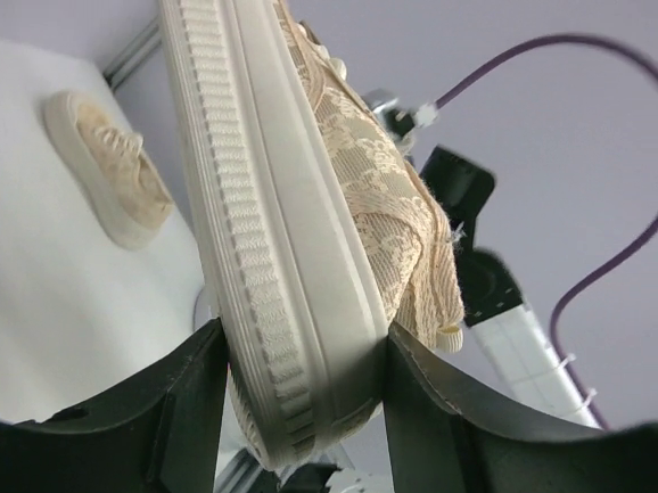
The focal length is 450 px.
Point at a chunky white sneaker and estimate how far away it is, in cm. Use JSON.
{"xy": [106, 156], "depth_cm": 62.2}
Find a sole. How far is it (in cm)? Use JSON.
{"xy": [286, 266], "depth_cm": 12.3}
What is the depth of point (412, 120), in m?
0.371
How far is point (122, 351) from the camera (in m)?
0.569
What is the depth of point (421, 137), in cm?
70.1
